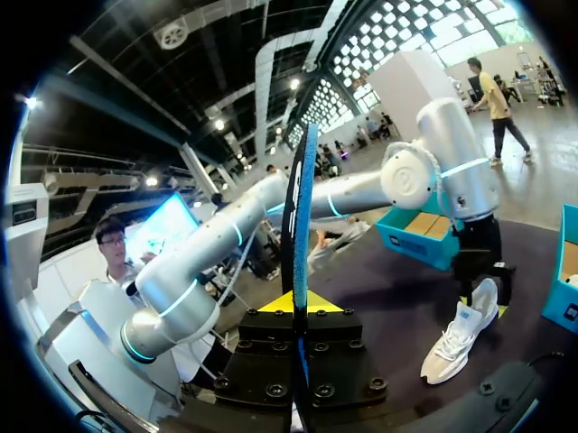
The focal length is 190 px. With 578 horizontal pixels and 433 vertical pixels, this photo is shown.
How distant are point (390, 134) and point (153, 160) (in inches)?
342.28

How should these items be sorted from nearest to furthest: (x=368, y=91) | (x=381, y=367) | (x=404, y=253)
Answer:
(x=381, y=367) < (x=404, y=253) < (x=368, y=91)

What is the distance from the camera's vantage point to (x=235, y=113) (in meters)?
5.715

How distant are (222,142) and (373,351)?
8.057m

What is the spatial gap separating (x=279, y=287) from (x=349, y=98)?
279.99 inches

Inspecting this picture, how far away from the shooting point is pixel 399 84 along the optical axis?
406.2cm

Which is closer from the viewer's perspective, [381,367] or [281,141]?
[381,367]

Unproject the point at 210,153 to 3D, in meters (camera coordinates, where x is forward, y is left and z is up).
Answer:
(6.663, 3.640, 2.731)

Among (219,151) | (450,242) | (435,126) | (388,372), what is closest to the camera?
(435,126)

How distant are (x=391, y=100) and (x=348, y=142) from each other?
2664mm

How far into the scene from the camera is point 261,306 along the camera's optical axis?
2.545 metres

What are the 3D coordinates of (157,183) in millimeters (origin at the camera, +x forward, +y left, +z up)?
(5404, 5280, 1404)

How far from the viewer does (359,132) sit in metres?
6.856

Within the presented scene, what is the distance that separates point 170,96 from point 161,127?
3.473ft

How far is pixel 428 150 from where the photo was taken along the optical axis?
9.56 inches

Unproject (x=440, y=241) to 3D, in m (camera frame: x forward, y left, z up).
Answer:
(0.463, -0.418, -0.059)

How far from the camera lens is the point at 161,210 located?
163.5 cm

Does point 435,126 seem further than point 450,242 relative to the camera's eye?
No

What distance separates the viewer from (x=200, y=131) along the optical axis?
17.898 ft

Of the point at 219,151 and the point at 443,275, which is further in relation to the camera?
the point at 219,151

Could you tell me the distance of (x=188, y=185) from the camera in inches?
250.86

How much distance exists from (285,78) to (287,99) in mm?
1510

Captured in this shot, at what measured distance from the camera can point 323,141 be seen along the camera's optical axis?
23.202ft
